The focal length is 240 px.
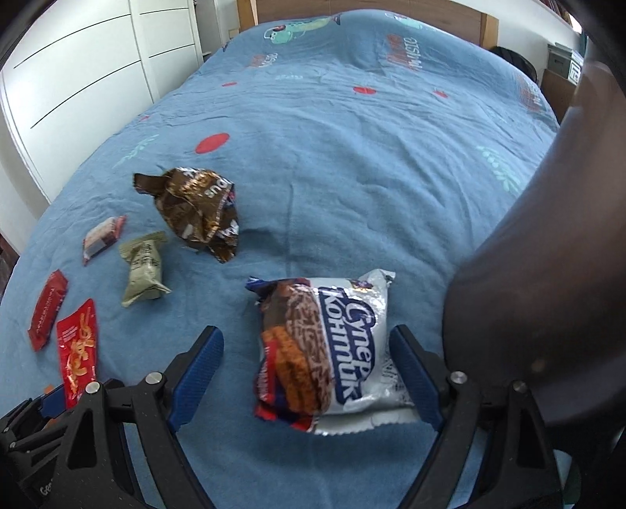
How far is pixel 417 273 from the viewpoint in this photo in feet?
0.454

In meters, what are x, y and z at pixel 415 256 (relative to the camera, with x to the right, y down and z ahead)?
(0.071, -0.004, 0.145)

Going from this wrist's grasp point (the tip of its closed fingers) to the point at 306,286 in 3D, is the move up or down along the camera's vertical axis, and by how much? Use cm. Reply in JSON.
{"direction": "up", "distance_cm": 2.6}

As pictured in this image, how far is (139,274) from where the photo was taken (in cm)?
12.7

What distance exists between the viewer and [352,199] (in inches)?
6.73

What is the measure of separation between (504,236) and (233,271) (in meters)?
0.156

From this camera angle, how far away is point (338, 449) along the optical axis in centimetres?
8.6

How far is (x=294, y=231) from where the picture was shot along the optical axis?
0.159 m

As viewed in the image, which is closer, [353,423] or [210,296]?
[353,423]

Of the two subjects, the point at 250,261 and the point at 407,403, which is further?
the point at 250,261

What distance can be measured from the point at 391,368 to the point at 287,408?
0.047 metres

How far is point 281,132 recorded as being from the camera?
237 mm

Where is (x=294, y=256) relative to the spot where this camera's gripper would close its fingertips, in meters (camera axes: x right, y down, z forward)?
(-0.008, -0.040, 0.020)

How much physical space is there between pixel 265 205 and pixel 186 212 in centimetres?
5.9

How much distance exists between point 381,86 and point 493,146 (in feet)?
0.830

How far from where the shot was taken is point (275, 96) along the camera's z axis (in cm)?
33.7

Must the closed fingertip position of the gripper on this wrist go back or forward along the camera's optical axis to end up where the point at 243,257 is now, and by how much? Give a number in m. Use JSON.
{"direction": "forward", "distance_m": 0.025}

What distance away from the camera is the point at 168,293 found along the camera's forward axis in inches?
5.52

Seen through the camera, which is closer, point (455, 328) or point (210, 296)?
point (455, 328)

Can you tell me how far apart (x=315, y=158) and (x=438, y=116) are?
246mm

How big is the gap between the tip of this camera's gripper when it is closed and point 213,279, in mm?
67

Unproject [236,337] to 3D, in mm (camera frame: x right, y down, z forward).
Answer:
(-38, 40, 122)

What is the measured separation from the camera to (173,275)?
148mm

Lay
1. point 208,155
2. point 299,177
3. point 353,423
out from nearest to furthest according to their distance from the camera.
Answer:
point 353,423 → point 299,177 → point 208,155

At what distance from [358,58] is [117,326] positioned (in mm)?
892

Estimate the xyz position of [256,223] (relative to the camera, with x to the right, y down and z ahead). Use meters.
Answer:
(-0.035, -0.028, 0.166)

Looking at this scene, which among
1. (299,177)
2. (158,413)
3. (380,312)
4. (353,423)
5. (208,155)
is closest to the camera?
(158,413)
